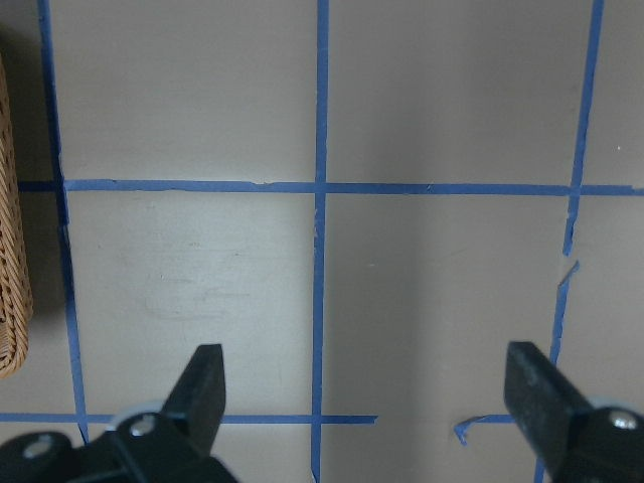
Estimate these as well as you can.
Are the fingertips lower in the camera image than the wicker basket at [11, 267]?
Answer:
Yes.
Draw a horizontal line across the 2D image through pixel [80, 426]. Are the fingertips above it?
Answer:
Yes.
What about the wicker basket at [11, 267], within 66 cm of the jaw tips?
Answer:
Yes.
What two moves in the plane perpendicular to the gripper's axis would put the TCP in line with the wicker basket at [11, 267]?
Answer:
27.3 cm left, 2.9 cm down.
